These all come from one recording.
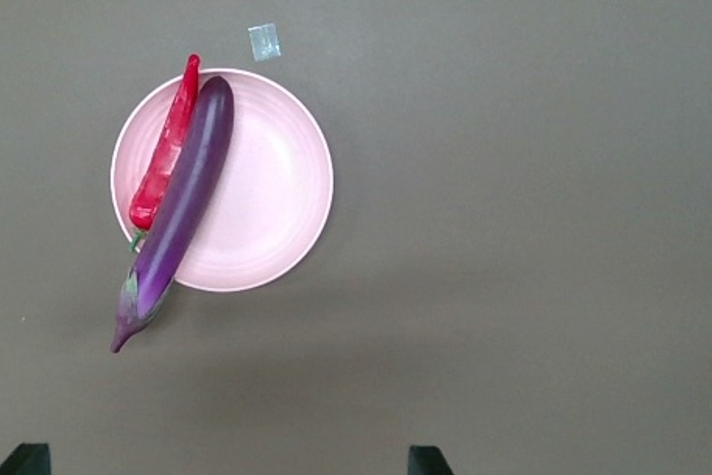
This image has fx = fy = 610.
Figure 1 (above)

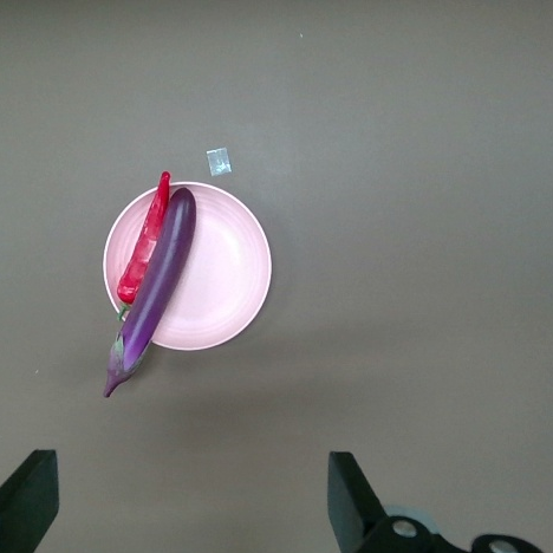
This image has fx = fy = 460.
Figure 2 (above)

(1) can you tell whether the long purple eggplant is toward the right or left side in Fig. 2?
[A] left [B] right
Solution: [A] left
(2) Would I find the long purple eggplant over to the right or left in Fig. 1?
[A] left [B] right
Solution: [A] left
